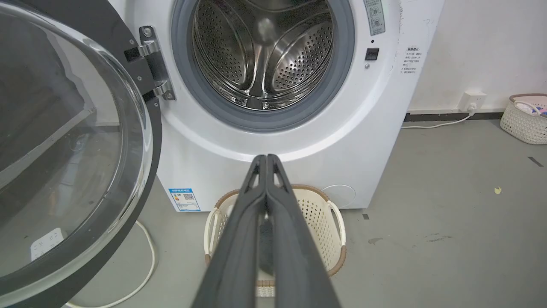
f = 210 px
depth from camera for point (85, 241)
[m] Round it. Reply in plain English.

In this image, the depth of point (85, 241) is roughly 0.26 m.

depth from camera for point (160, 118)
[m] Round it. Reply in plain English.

In this image, the depth of point (160, 118) is roughly 0.42 m.

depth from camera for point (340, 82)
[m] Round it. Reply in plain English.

In this image, the depth of point (340, 82) is roughly 0.42 m.

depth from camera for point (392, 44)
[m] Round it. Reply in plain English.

In this image, the depth of point (392, 44) is roughly 0.36 m.

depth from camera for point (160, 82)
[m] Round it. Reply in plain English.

In this image, the depth of point (160, 82) is roughly 0.41 m.

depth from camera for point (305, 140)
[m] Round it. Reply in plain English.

In this image, the depth of point (305, 140) is roughly 0.50 m.

